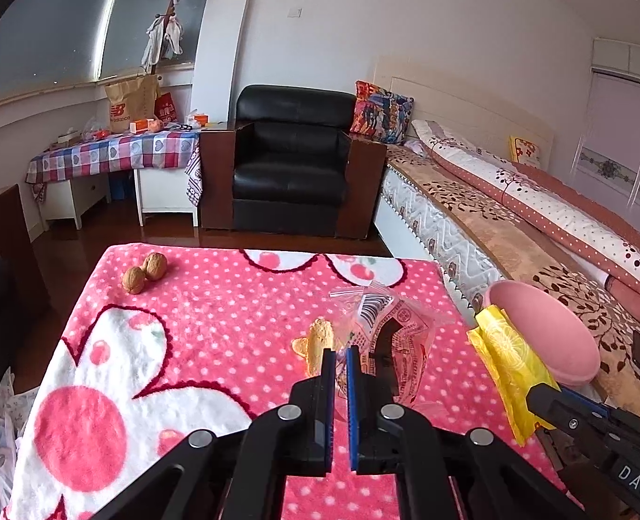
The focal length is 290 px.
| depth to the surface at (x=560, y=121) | 70 inches |
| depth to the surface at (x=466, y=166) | 44 inches |
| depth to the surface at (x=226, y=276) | 14 inches |
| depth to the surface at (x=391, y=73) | 64 inches |
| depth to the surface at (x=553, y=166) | 80 inches |
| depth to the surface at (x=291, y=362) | 11 inches |
